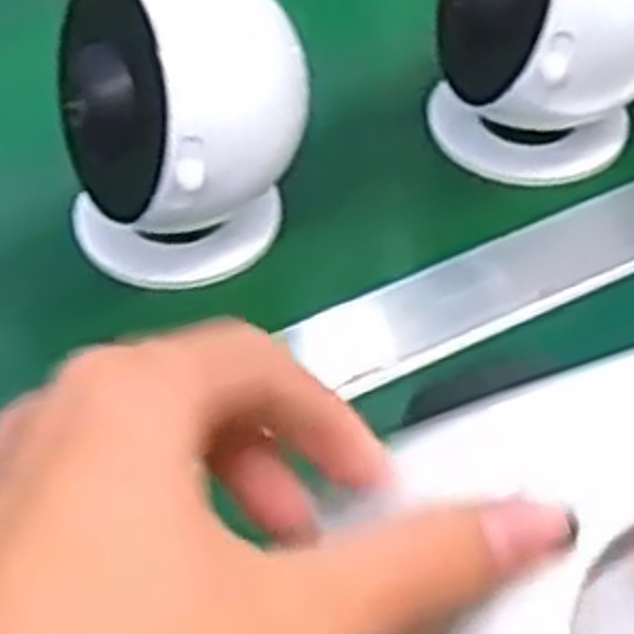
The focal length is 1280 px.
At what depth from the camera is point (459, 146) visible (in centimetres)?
57.4

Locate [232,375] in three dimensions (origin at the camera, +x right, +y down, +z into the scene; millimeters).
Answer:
(-17, 11, 250)

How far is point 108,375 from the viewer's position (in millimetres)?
224

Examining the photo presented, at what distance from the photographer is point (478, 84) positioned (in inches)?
21.07

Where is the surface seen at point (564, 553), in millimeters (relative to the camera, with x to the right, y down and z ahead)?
(46, 44, 252)

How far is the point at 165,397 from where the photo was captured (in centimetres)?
22.4

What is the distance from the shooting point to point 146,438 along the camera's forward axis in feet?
0.70

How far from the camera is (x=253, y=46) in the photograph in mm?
469

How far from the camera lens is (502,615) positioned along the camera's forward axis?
0.833 ft

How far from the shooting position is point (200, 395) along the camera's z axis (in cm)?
23.3

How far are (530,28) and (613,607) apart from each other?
0.913ft

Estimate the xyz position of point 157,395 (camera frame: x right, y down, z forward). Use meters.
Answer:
(-0.028, 0.013, 0.223)

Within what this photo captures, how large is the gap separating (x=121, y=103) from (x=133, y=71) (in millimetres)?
17

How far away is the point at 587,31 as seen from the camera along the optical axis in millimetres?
489
